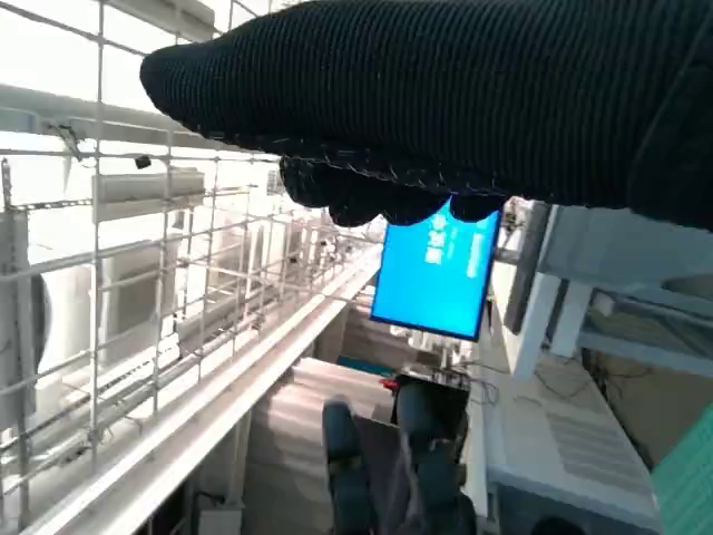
<question>what is distance of the surface at (207, 93) to the camera</question>
<answer>About 7.0 cm.</answer>
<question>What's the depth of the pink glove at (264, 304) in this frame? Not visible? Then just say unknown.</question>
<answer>unknown</answer>
